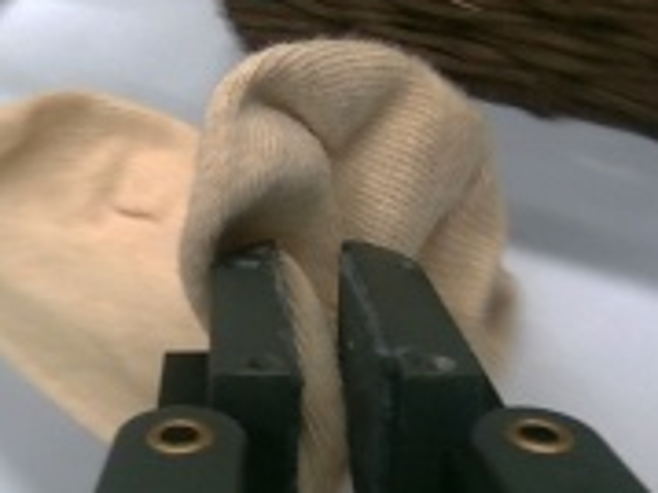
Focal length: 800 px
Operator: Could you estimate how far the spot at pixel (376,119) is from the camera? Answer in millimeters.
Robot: About 114 millimeters.
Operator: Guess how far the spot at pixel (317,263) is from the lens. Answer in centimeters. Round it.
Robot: Approximately 11 centimeters.
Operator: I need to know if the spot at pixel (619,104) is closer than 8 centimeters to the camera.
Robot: No.
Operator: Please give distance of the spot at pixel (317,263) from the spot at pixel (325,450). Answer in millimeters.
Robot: That's roughly 26 millimeters.
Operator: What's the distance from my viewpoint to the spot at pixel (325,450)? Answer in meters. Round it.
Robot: It's 0.09 meters away.
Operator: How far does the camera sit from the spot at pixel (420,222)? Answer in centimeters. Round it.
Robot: The camera is 12 centimeters from the spot at pixel (420,222).
